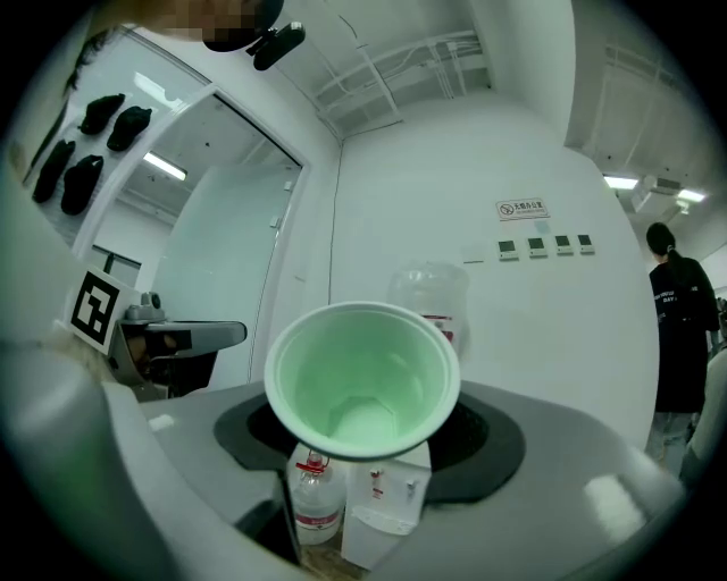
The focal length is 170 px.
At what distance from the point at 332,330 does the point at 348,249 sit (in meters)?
1.03

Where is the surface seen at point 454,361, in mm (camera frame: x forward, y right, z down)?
(74, 45, 35)

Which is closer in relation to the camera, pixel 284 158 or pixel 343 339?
pixel 343 339

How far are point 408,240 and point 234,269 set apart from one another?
1052 mm

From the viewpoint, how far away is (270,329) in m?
0.94

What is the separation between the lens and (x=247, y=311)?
90.7cm

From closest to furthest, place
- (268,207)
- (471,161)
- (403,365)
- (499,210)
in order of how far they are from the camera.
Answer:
(403,365) < (499,210) < (471,161) < (268,207)

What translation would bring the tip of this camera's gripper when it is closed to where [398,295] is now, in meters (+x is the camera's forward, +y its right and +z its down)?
(0.473, 0.129, -0.030)

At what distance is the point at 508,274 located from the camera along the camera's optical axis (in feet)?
1.99

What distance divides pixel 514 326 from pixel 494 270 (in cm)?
25.1

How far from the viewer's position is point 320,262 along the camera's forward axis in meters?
1.17

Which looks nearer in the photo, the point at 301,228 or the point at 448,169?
the point at 448,169

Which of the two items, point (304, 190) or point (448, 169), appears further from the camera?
point (304, 190)

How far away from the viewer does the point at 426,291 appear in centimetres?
52.5

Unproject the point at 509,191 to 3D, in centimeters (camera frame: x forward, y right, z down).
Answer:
(67.6, 79.0, -52.7)

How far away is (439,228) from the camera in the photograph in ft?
2.70

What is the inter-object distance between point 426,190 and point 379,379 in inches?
44.17

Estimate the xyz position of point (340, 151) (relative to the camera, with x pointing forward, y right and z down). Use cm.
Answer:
(157.9, -24.7, -151.7)

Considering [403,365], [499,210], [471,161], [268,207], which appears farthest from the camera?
[268,207]

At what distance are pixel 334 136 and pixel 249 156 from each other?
0.98 metres

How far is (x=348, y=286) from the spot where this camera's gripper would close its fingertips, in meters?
0.90

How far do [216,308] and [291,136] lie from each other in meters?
1.44

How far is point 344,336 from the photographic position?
0.10 metres

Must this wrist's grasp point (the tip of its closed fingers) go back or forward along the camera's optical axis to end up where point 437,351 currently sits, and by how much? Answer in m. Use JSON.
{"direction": "back", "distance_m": 0.026}

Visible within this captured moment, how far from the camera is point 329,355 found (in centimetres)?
10.0

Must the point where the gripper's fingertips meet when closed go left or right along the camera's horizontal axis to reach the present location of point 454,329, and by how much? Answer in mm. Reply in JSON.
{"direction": "right", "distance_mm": 302}

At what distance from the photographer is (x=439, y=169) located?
92.3cm
